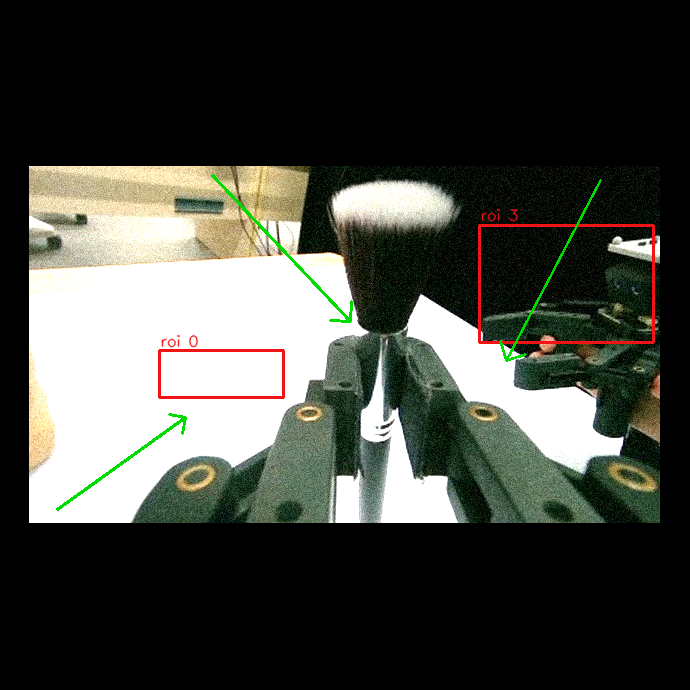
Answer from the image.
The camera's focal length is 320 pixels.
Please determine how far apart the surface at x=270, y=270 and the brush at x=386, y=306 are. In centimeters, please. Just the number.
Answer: 51.3
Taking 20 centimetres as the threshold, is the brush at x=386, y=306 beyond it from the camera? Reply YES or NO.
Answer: NO
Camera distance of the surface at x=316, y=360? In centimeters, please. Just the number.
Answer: 36.4
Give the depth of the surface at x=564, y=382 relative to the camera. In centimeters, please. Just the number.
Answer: 22.3
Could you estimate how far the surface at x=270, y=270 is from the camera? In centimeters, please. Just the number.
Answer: 55.9
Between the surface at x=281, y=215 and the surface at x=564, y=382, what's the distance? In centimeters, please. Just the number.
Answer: 171.8
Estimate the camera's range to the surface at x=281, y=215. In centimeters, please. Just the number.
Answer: 170.8
